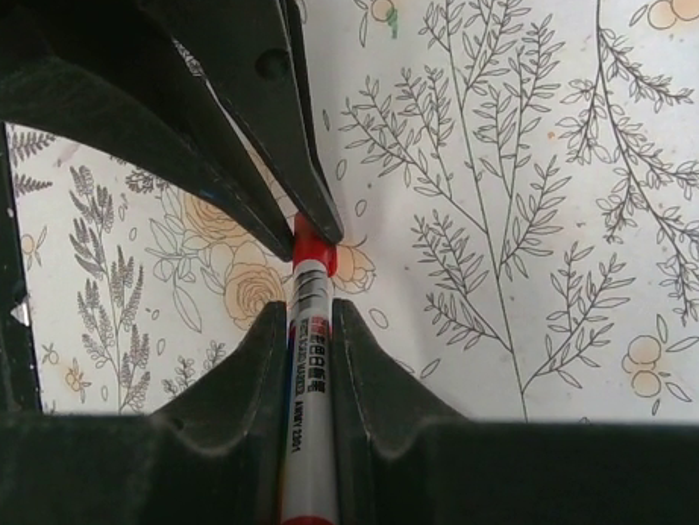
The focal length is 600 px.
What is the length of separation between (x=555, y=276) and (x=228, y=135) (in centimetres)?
11.2

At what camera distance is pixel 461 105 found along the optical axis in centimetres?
19.9

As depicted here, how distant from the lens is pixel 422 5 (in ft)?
0.656

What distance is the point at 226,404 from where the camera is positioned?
0.083 meters

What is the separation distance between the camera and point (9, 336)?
0.271 meters

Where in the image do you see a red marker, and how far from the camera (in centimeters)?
(308, 381), 11.8 centimeters

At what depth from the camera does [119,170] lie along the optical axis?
9.51 inches

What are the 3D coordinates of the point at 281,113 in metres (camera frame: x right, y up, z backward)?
(-0.016, 0.036, -0.141)

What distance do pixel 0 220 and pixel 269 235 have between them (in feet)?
0.534

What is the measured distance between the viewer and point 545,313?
0.646ft

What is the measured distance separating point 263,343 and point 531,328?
116 millimetres

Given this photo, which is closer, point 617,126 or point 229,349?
point 617,126

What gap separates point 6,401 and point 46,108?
0.219 m

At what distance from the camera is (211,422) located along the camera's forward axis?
0.248 feet

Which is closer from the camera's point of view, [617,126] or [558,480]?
[558,480]

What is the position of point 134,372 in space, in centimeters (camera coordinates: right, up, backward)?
(-9.0, -4.6, -24.7)

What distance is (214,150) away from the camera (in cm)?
15.7
